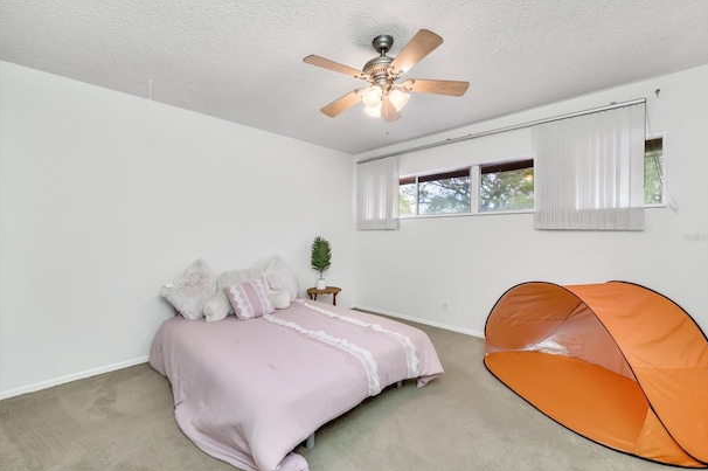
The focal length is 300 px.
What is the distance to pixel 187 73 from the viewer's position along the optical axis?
243 cm

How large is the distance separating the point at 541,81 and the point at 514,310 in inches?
82.5

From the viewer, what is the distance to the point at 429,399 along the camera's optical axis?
7.46 ft

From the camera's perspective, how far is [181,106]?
3.09 m

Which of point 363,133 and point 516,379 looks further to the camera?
point 363,133

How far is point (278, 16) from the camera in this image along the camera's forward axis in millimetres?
1804

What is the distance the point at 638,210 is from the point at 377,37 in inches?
102

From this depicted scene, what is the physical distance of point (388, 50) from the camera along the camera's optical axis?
208 centimetres

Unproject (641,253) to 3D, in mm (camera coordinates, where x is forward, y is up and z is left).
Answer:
(2617, -152, -2481)

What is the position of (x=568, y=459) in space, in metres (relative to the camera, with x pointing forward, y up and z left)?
(1.66, -1.24, -1.18)

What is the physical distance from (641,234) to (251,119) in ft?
13.0

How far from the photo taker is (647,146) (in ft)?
8.68

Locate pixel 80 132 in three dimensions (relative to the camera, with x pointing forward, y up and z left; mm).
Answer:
(2555, 877, 2342)

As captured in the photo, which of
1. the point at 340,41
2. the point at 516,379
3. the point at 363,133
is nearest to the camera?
the point at 340,41

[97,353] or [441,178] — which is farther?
[441,178]

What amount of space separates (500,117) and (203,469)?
3973mm

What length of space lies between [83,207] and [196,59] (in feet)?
5.29

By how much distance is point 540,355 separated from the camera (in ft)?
9.63

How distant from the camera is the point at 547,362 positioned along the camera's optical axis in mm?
2792

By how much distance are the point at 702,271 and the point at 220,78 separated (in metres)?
4.18

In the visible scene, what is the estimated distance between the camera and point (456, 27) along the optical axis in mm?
1909

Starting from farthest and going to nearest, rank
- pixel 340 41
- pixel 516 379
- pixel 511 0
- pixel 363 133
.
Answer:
1. pixel 363 133
2. pixel 516 379
3. pixel 340 41
4. pixel 511 0

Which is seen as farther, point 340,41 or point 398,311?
point 398,311
